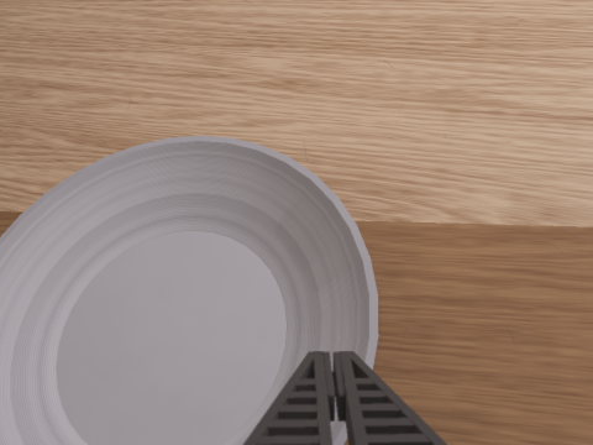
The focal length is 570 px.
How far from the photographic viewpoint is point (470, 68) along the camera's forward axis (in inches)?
10.98

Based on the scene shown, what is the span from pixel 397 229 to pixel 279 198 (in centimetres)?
5.1

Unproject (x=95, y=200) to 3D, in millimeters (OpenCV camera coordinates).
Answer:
(-91, -10, 261)

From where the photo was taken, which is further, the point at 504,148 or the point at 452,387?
the point at 504,148

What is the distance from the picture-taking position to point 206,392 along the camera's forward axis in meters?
0.220

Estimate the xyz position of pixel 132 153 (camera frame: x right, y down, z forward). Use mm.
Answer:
(-74, -31, 262)

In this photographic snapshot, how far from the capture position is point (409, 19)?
304 mm

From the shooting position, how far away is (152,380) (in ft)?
0.744

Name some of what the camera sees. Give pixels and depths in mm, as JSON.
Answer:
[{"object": "plate", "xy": [156, 302], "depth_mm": 244}]

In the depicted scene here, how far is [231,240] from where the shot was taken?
0.251m

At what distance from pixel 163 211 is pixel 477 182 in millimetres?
140

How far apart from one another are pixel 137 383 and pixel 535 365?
0.151 metres

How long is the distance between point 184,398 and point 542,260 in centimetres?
14.9

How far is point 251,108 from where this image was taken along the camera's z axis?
295 millimetres

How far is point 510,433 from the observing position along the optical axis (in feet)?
0.639

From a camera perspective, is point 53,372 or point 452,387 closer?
point 452,387

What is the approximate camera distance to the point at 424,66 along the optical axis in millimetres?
286
